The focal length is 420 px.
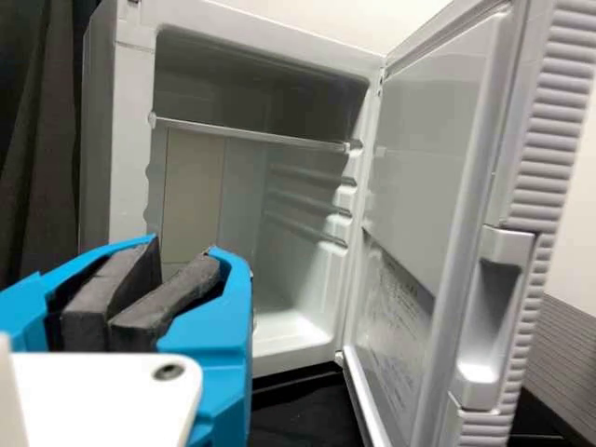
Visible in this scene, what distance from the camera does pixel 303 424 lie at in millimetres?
491

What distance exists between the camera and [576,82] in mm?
245

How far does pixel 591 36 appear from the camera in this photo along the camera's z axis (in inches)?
9.47

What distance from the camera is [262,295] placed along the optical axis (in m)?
0.733

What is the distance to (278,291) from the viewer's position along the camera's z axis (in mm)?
746

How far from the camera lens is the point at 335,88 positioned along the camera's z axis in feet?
1.996

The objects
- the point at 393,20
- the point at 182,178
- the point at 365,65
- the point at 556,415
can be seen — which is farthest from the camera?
the point at 393,20

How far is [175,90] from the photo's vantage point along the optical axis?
69.3 centimetres

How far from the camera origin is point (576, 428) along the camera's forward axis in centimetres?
33.5

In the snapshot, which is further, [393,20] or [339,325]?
[393,20]

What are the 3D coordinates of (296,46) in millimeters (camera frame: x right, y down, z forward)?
(1, -199, 480)

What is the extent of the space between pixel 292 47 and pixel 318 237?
28.8 centimetres

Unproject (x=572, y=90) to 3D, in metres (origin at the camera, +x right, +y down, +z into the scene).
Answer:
(0.162, -0.076, 0.246)

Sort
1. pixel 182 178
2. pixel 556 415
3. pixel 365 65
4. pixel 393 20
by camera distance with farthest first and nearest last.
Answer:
pixel 393 20, pixel 182 178, pixel 365 65, pixel 556 415

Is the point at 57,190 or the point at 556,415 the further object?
the point at 57,190

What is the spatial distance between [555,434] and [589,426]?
0.095 feet

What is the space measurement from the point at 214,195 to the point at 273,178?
0.362ft

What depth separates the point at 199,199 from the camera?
73.3 cm

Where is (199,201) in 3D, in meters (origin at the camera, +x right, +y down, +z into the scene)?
(-0.167, -0.033, 0.734)

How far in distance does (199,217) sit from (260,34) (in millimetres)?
371

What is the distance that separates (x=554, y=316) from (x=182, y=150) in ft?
2.063

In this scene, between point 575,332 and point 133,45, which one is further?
point 575,332

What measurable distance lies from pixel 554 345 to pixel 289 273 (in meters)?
0.392
